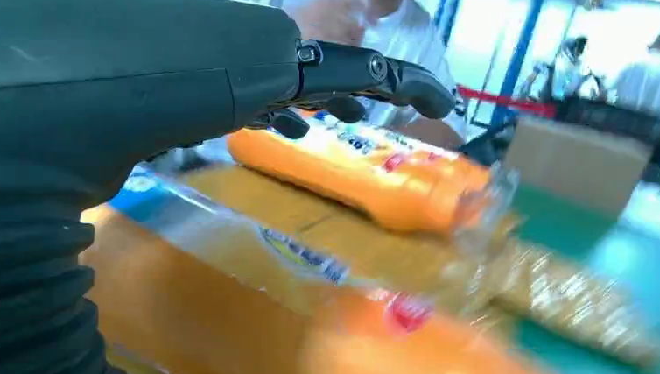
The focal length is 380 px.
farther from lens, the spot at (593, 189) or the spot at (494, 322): The spot at (593, 189)
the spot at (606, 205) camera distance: 61.6 cm
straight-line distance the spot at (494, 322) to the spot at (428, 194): 11.4 cm
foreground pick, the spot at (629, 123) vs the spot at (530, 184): The spot at (530, 184)
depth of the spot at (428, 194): 32.4 cm
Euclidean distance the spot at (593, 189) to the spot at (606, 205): 3.2 cm
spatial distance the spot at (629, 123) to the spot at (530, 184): 135.6 cm
